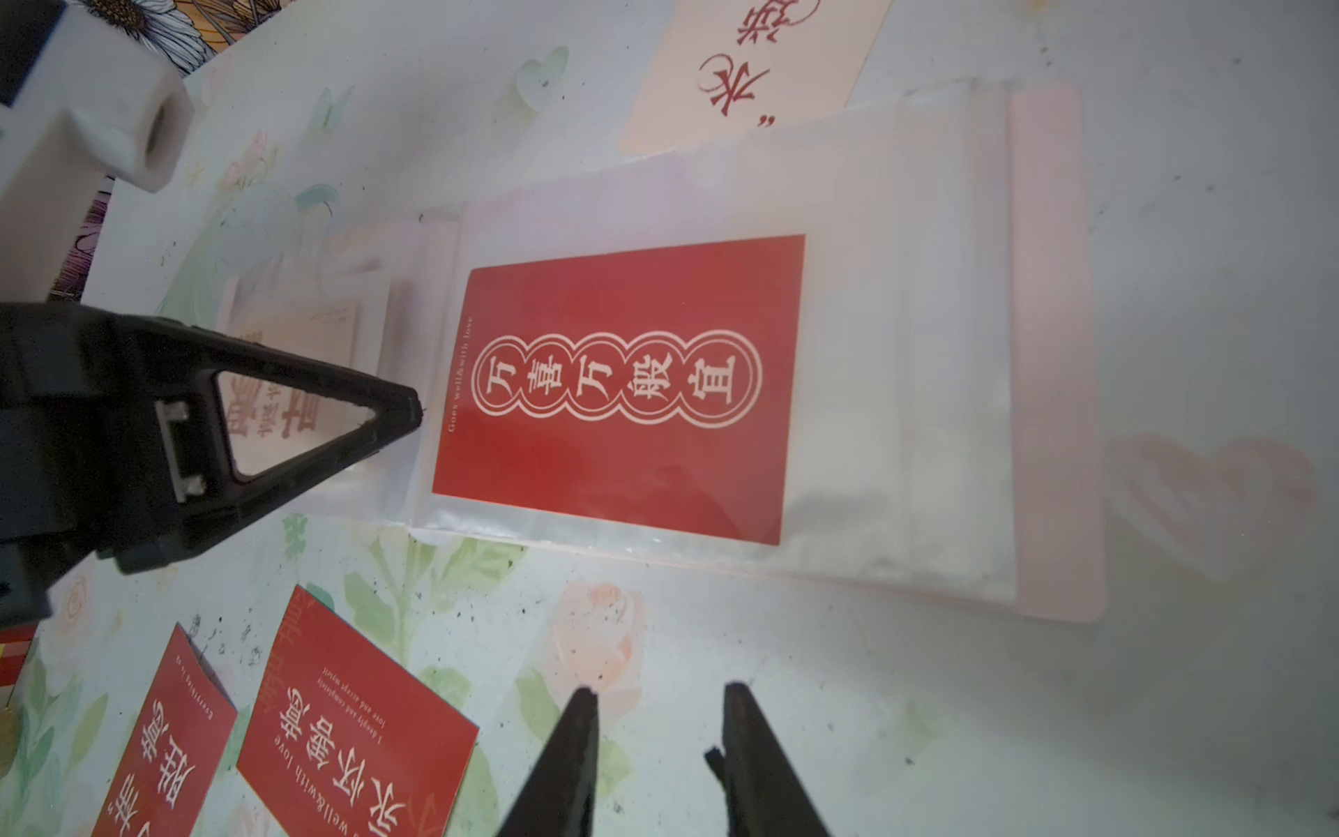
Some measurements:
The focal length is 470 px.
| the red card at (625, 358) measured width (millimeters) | 97 |
